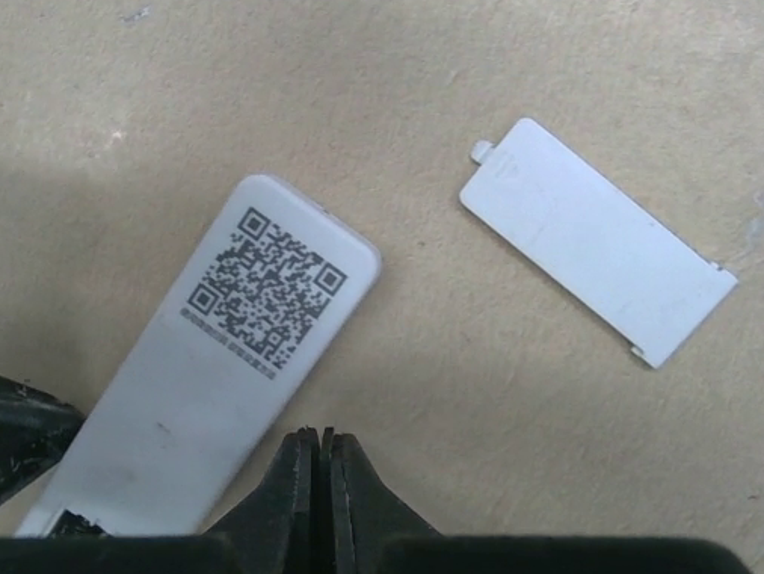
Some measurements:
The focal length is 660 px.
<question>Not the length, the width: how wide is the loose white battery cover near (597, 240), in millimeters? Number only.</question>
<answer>24</answer>
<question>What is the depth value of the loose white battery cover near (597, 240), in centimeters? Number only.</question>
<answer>14.7</answer>
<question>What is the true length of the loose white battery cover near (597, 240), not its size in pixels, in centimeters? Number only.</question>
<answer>6.4</answer>
